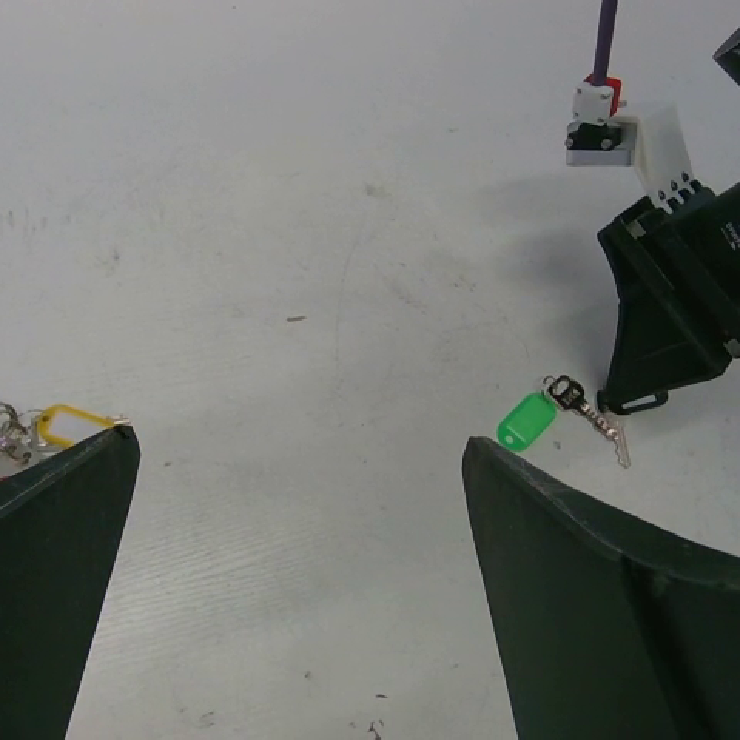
If a finger tracing straight across the picture must touch the tiny silver key near column 561, row 389 before the yellow tag near column 62, row 424, does it start from the right or left? Answer: right
If a text caption were centered exactly between the bright green tag near column 531, row 417 and the yellow tag near column 62, row 424, on which side of the caption would the bright green tag near column 531, row 417 be: left or right? Answer: right
